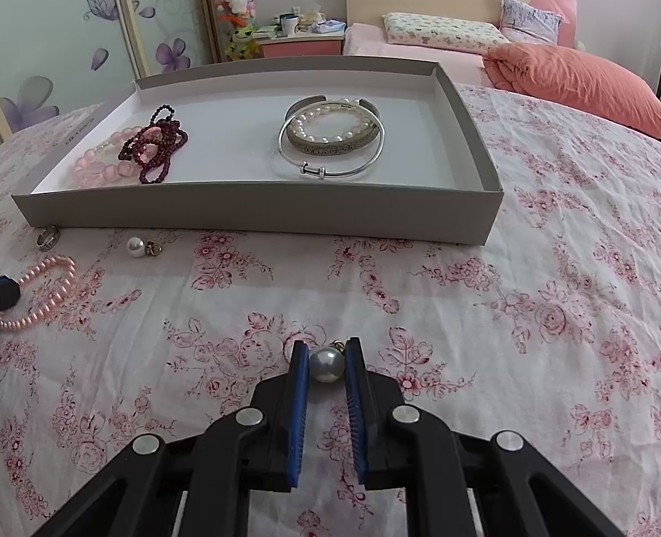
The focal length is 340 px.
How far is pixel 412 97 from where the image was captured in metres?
0.28

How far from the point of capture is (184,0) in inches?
53.51

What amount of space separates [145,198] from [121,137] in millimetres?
151

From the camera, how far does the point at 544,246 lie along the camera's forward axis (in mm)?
163

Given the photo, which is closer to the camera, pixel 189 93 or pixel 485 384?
pixel 485 384

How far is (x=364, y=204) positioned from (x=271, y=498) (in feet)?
0.41

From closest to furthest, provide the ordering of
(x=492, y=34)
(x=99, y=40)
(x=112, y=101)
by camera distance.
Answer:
(x=112, y=101)
(x=99, y=40)
(x=492, y=34)

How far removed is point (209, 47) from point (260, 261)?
2.31 m

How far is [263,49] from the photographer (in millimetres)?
1596

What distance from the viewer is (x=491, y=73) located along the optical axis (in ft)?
3.64

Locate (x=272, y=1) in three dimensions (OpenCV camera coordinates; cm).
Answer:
(-35.4, -166.4, 160.7)

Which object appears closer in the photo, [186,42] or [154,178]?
[154,178]

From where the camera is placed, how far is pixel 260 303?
148 millimetres

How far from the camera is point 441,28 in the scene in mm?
1339

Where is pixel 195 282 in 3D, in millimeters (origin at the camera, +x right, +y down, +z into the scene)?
(-66, 7, 156)

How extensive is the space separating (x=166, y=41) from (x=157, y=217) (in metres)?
1.79

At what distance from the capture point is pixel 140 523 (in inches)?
1.57
